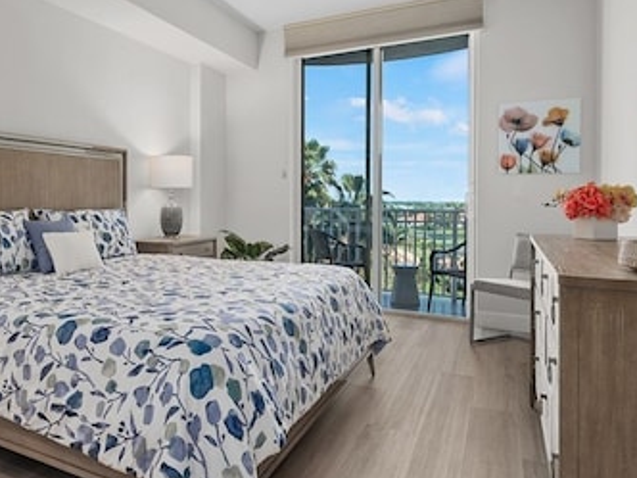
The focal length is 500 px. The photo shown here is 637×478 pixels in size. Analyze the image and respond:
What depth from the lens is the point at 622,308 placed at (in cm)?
134

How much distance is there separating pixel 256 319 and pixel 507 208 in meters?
3.30

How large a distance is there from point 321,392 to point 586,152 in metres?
3.20

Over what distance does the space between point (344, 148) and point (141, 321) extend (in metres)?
3.85

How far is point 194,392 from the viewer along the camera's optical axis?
4.84ft

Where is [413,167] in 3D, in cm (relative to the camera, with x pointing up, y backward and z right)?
(69, -503, 86)

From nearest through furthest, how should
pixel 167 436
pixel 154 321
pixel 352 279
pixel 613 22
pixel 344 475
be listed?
pixel 167 436
pixel 154 321
pixel 344 475
pixel 352 279
pixel 613 22

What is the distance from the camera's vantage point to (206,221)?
5109mm

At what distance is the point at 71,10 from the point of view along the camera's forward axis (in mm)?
3419

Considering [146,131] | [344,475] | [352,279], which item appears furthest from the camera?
[146,131]

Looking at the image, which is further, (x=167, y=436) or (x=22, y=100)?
(x=22, y=100)

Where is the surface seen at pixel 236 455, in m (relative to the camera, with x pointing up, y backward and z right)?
(-0.64, -1.50, -0.25)

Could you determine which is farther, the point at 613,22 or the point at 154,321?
the point at 613,22

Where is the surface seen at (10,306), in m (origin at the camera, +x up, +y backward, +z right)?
(-0.29, -1.92, -1.30)

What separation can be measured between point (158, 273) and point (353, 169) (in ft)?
9.34

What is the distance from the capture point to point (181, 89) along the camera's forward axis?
4838 mm

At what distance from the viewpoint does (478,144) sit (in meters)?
4.65

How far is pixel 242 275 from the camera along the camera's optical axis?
9.33ft

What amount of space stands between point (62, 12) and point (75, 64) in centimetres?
38

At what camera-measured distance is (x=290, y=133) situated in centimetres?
526

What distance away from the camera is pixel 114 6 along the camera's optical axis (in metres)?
3.35

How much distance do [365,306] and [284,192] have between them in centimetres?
250

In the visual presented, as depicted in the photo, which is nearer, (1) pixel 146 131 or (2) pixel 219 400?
(2) pixel 219 400
